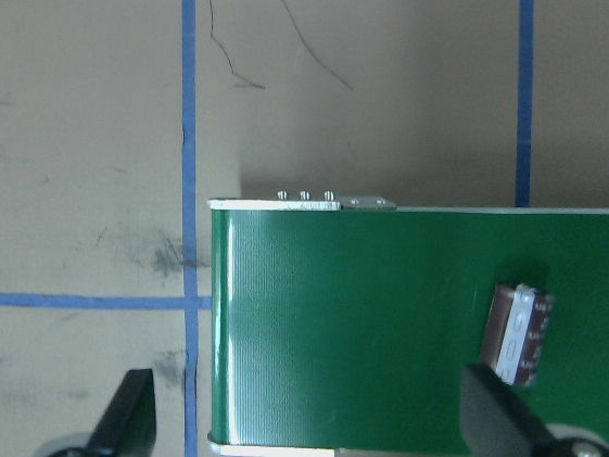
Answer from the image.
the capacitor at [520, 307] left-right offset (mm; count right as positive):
134
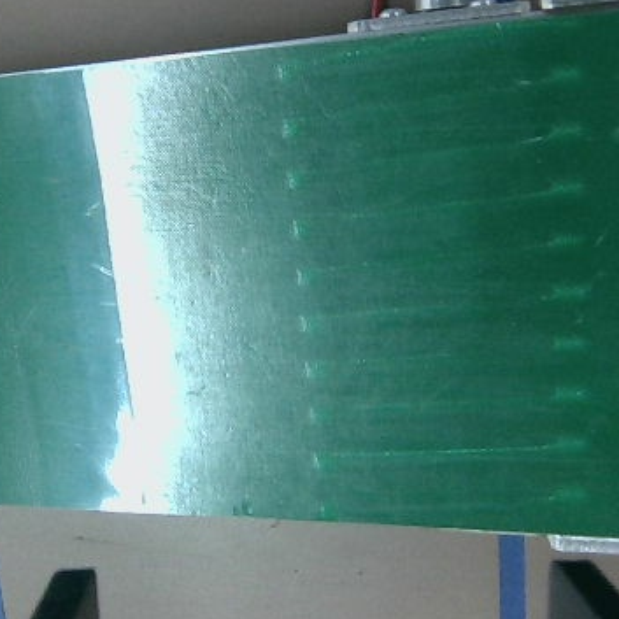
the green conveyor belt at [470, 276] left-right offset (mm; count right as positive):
49
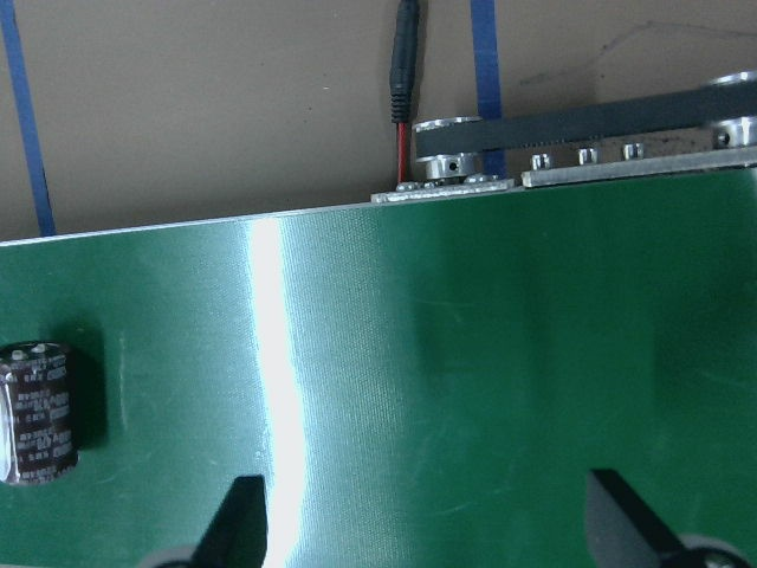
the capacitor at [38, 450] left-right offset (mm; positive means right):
-152
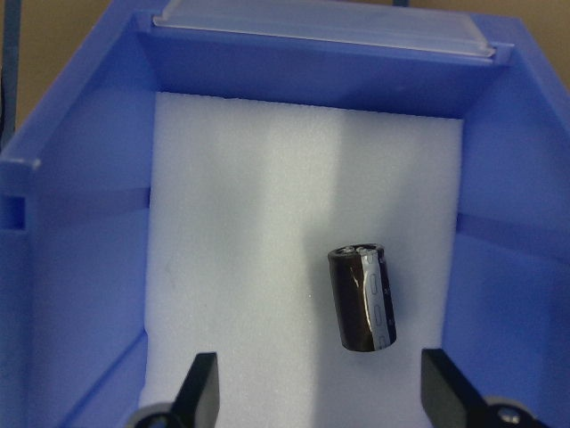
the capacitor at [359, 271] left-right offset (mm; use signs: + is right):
28
